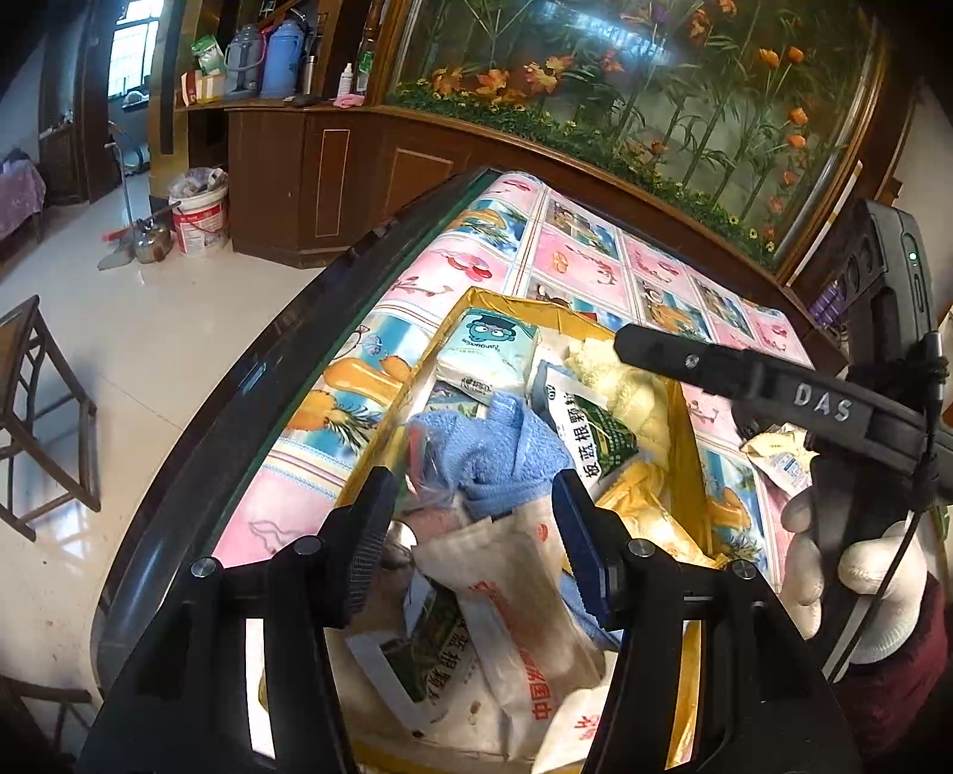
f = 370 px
Prompt: Does the white bucket @ 200,215 have to shift right or left so it's in the horizontal middle of the photo?
Response: right

Prompt: Which way does the yellow cardboard box @ 477,298 need to move relative to the camera to reach the blue towel @ 507,453, farther or closer?
Response: closer

Prompt: Hey, can you tell me whether the wooden cabinet @ 334,173 is closer to the camera or farther from it than the yellow cardboard box @ 477,298?
Response: farther

Prompt: Seen from the wrist camera, is moving the wooden cabinet @ 334,173 toward the green-and-white sachet a move to the right or to the left?
Response: right

Prompt: When the small packet is moved to the tissue pack, does it go right or left in the photo?
Response: left

Prompt: The pale yellow towel @ 620,381 is the target. Which way does the yellow cardboard box @ 477,298 have to move in the image to reach it, right or left?
Response: right

